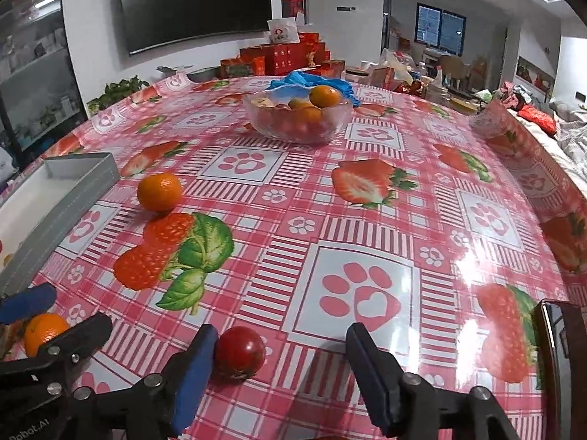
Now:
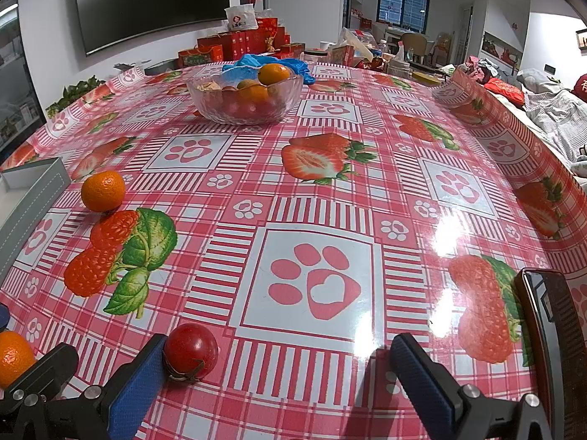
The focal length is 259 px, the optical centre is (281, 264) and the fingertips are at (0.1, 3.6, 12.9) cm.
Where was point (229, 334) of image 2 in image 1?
[281, 338]
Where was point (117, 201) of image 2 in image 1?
[174, 203]
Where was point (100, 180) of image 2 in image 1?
[159, 181]
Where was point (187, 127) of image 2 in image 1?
[239, 139]
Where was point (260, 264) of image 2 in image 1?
[313, 278]
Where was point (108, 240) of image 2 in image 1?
[163, 239]
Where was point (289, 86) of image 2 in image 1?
[341, 111]
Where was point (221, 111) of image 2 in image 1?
[275, 128]
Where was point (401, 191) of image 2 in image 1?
[438, 220]
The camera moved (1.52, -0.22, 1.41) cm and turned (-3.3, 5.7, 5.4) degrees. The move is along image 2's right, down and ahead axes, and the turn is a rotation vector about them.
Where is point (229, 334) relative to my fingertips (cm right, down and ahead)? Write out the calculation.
Same point in image 1: (281, 338)
Lens distortion: too large to triangulate
Estimated depth ≈ 11.8 cm
Right of the camera ≈ -2.5 cm
Down from the camera ≈ 3.3 cm
From the fingertips = (right, down, depth) - fingertips = (-2.5, 3.3, 11.8) - (0.1, 3.6, 12.9) = (-2.6, -0.3, -1.1) cm
Would closing now pinch that exact spot? maybe
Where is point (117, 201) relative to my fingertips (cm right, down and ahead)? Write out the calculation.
Same point in image 1: (174, 203)
Lens distortion: too large to triangulate
Estimated depth ≈ 16.3 cm
Right of the camera ≈ -12.3 cm
Down from the camera ≈ -4.7 cm
From the fingertips = (right, down, depth) - fingertips = (-12.3, -4.7, 16.3) - (0.1, 3.6, 12.9) = (-12.4, -8.3, 3.4) cm
Would closing now pinch that exact spot? no
